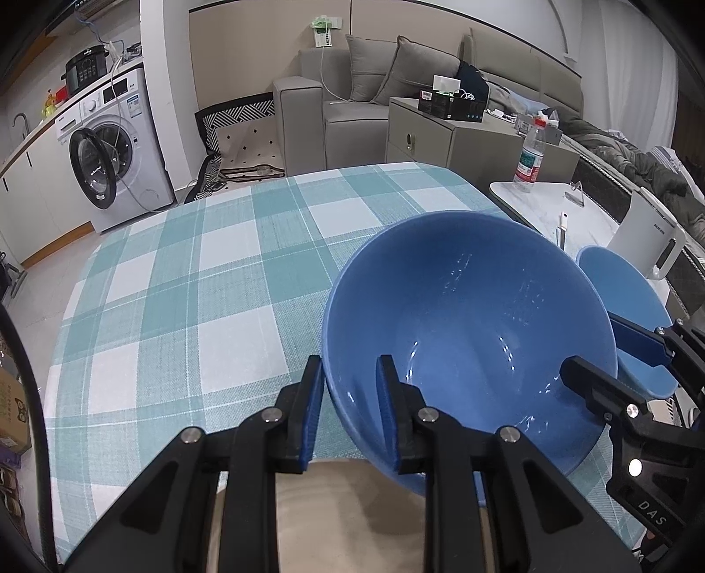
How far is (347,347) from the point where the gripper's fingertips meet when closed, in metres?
0.008

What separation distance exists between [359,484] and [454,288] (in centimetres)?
14.7

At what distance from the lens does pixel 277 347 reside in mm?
218

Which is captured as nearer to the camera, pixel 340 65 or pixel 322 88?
pixel 322 88

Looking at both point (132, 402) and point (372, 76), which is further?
point (372, 76)

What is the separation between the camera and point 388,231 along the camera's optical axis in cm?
16.0

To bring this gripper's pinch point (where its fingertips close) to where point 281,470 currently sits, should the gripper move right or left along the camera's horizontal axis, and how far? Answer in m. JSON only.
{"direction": "left", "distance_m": 0.020}

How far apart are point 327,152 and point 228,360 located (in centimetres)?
116.7

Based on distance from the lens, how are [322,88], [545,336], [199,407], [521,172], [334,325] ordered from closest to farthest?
[334,325] → [545,336] → [199,407] → [521,172] → [322,88]

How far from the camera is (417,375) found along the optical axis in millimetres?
174

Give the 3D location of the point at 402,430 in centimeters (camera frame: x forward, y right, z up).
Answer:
(7.3, 1.5, -4.1)

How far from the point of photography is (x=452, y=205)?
37.1 centimetres

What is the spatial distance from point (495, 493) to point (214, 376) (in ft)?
0.70

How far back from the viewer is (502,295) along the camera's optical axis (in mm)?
175

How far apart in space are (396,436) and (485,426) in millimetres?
121

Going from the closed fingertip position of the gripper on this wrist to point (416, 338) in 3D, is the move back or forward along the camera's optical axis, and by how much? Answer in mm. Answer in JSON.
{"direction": "forward", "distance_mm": 51}

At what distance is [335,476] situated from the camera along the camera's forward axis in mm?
133

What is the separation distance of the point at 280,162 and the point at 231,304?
152.5 centimetres

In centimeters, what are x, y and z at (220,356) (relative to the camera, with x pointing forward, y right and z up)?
(20.9, -11.3, -5.4)

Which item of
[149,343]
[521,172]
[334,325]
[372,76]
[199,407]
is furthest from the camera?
[372,76]

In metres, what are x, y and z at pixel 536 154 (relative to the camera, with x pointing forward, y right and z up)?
(0.536, 0.503, 0.377)

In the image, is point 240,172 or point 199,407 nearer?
point 199,407

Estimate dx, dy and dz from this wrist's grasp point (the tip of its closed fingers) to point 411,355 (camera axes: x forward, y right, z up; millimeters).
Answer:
(47, 41, -7)

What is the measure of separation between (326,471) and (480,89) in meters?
1.69

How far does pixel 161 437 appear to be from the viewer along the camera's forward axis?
0.16m

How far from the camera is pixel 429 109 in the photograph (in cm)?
62.8

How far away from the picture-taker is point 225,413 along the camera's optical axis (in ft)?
0.58
